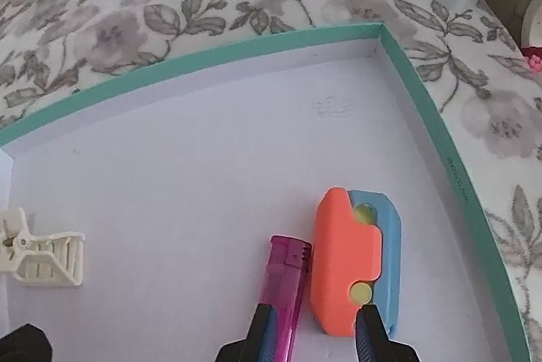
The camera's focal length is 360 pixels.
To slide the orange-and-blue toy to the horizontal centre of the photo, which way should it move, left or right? left
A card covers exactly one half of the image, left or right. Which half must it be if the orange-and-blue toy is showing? left
